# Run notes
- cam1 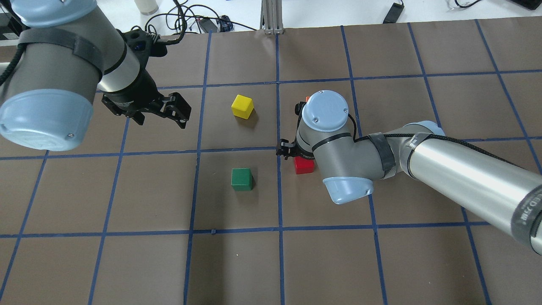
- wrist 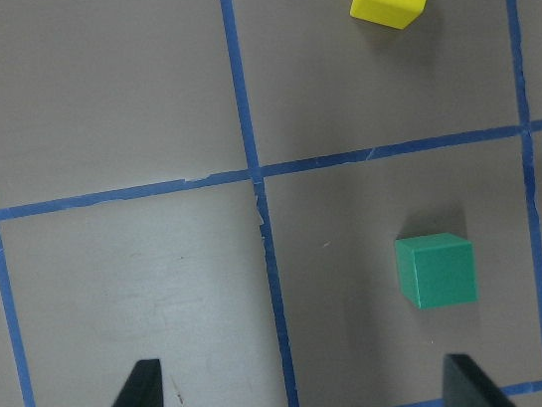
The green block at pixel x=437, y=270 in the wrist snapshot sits 0.364 metres from the camera.
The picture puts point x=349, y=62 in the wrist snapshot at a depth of 0.398 metres.
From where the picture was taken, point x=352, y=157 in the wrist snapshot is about 0.406 metres away.
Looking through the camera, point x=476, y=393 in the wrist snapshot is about 0.122 metres away.
